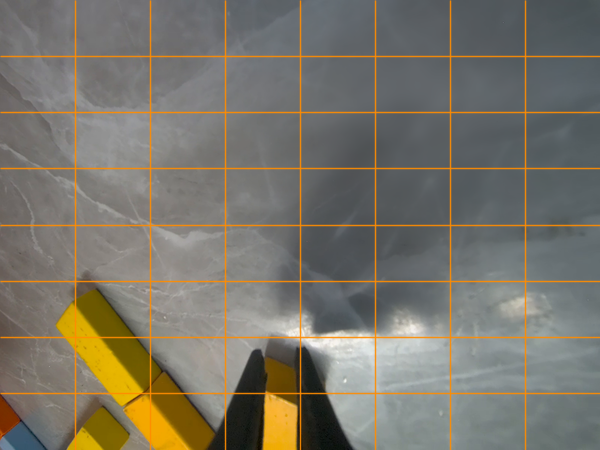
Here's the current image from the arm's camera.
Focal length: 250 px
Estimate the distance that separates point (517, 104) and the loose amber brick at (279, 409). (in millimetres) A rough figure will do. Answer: approx. 124 mm
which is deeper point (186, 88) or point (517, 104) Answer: point (186, 88)
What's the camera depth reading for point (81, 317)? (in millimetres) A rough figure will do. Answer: approx. 127 mm
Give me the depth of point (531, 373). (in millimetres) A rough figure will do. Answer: approx. 88 mm
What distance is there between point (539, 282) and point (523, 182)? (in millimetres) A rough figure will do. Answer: approx. 28 mm
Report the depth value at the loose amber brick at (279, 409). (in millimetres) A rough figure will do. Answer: approx. 105 mm
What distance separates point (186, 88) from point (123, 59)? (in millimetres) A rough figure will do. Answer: approx. 30 mm
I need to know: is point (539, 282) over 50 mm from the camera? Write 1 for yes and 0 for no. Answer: 1
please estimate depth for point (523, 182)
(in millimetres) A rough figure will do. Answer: approx. 73 mm
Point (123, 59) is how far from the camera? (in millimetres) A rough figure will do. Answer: approx. 92 mm
